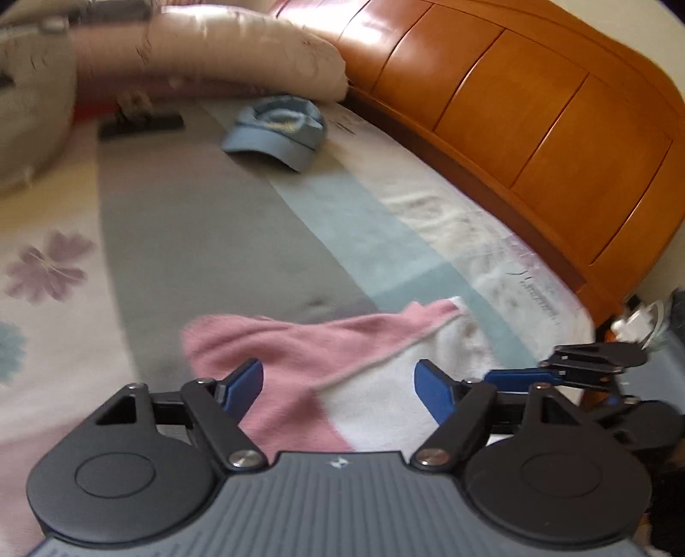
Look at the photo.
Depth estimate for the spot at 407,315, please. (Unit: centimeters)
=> About 29.8 cm from the camera.
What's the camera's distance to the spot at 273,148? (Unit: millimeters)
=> I'd say 462 mm.
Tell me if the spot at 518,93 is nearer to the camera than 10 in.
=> no
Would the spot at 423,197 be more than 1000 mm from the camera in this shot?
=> no
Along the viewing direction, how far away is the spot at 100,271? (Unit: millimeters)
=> Maybe 250 mm.
